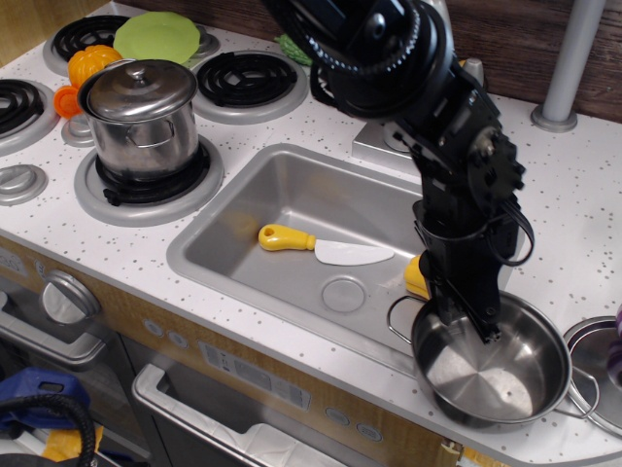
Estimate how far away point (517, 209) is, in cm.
33.4
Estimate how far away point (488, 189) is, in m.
0.296
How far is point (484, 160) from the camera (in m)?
0.275
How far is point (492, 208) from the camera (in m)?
0.314
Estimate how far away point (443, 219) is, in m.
0.328
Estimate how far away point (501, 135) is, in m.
0.275
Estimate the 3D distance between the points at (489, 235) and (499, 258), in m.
0.029
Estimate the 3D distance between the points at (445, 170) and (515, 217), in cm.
5.7
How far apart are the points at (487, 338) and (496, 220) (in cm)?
7.4
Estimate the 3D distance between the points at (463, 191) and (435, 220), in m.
0.037
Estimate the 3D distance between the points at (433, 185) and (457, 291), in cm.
7.8
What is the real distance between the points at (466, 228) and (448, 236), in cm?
1.1
